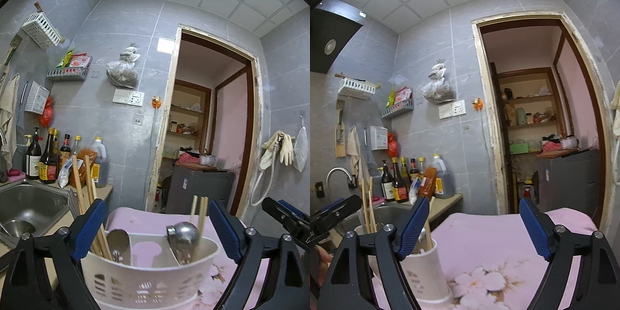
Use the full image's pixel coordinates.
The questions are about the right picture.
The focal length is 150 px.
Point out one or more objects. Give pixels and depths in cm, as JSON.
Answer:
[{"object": "caddy", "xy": [424, 270], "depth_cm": 14.4}, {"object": "pink flowered cloth", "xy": [498, 250], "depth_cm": 28.8}]

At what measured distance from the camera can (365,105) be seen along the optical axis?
0.808 meters

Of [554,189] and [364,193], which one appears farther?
[554,189]

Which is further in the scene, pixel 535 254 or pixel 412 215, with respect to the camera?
pixel 535 254

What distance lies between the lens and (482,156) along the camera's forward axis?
0.804m

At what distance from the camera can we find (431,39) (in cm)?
88.8

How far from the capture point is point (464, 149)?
2.738 ft

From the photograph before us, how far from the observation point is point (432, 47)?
887 millimetres

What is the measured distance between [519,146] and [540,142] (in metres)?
0.313

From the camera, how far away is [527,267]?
0.690 feet

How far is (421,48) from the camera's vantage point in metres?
0.924

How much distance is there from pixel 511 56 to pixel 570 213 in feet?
7.229

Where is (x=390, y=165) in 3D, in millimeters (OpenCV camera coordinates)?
(-519, 67, 929)

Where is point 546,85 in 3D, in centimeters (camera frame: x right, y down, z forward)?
(119.8, -105.1, 176.1)

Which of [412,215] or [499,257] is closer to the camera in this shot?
[412,215]

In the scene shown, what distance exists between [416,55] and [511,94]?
57.52 inches

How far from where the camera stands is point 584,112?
104.8cm

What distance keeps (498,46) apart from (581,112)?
4.443 ft
